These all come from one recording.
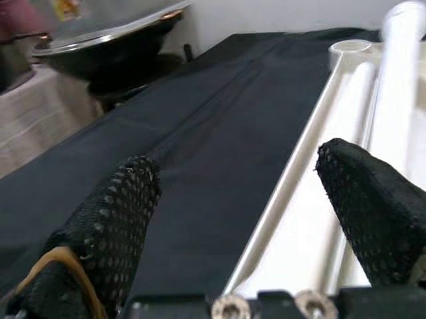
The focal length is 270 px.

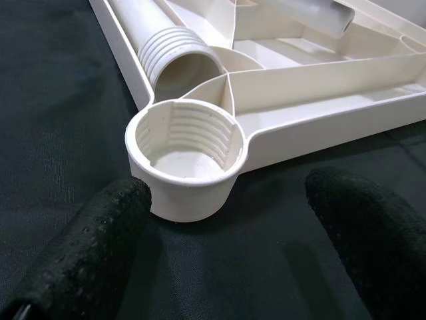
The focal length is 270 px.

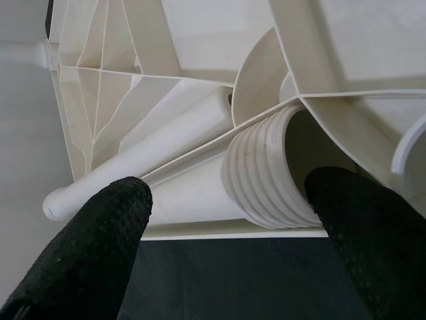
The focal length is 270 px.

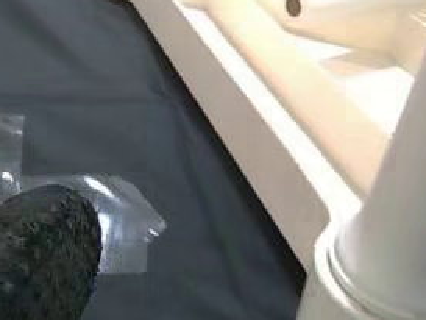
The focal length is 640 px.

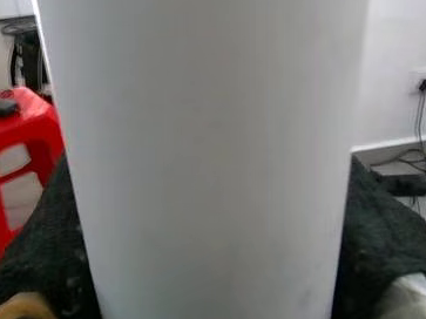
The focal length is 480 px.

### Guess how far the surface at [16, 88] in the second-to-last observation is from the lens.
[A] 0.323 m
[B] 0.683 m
A

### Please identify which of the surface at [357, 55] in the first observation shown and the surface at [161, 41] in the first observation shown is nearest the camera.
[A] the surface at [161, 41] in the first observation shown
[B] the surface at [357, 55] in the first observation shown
B

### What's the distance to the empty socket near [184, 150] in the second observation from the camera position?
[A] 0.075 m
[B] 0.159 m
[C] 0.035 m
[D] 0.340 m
B

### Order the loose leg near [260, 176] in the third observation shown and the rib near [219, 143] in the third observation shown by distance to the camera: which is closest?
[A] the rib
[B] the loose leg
B

